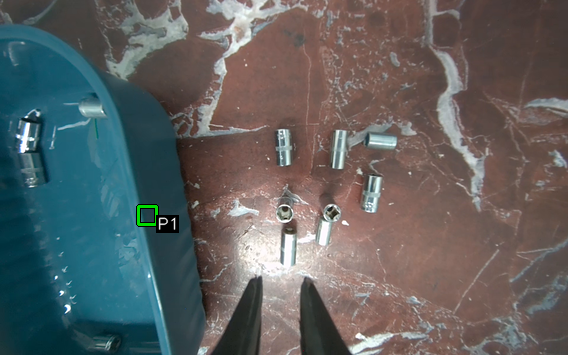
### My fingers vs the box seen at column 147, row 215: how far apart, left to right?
left 2.7 inches

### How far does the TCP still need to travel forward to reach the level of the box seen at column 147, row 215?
0.8 inches

